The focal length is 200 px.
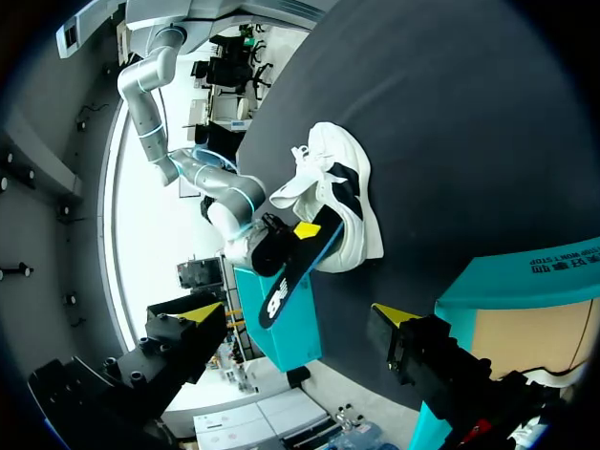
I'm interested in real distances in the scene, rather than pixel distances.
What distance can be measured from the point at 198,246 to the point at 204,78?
3354 mm

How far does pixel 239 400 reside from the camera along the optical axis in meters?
2.12

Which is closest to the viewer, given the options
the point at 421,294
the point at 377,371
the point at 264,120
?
the point at 421,294

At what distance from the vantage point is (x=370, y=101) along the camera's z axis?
0.987 feet

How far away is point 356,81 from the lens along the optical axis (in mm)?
316

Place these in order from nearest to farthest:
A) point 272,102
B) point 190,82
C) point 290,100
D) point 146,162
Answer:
1. point 290,100
2. point 272,102
3. point 146,162
4. point 190,82

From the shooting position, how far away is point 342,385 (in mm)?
1628

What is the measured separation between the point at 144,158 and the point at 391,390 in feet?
13.00

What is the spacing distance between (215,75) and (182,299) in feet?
9.53

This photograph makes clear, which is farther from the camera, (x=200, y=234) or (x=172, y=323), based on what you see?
(x=200, y=234)

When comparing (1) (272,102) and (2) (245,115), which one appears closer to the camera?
(1) (272,102)

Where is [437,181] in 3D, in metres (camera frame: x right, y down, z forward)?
(0.188, -0.062, 0.227)

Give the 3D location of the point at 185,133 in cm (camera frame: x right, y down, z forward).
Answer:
(-207.9, -169.9, 299.7)

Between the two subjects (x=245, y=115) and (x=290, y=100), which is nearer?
(x=290, y=100)

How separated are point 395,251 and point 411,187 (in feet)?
0.35

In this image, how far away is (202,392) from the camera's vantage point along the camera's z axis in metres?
2.21

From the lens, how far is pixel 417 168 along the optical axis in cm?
25.2

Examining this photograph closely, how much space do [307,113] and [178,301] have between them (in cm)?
233.2

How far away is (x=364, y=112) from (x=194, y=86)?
4.58m

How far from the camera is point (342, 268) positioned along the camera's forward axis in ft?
1.02

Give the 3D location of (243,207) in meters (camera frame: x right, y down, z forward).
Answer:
(-0.122, -0.037, 0.423)

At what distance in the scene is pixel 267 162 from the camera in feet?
2.37

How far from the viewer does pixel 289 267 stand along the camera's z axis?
1.010ft
